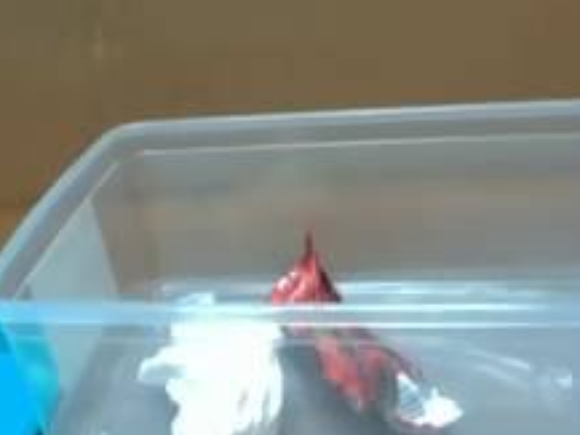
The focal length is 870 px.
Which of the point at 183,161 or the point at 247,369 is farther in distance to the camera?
the point at 183,161

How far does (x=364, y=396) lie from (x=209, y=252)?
192 mm

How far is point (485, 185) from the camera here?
0.454 m

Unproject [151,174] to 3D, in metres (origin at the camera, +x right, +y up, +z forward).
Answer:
(-0.075, 0.023, 0.463)

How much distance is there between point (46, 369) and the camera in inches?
12.73

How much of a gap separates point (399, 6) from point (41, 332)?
0.359 meters

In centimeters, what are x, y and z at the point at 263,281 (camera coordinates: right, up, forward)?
(-1.6, -3.6, 49.0)

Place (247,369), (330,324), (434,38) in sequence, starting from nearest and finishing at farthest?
1. (330,324)
2. (247,369)
3. (434,38)

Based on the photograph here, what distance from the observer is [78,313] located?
30.0cm

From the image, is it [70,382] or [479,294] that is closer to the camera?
[70,382]

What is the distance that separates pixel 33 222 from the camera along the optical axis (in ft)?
1.196

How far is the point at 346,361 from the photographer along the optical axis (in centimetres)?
30.1

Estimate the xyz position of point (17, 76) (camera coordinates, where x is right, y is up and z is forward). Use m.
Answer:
(-0.196, 0.101, 0.607)

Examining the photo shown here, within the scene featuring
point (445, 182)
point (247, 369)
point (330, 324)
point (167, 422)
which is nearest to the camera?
point (330, 324)

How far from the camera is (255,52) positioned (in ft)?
1.947

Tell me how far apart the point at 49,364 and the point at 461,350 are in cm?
15.1

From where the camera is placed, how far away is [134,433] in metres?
0.343

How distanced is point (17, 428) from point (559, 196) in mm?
293

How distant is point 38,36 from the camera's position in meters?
0.593

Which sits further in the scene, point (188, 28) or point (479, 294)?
point (188, 28)

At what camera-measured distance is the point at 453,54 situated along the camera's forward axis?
590mm

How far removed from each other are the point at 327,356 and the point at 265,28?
0.336 m

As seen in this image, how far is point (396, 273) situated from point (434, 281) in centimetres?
2.1
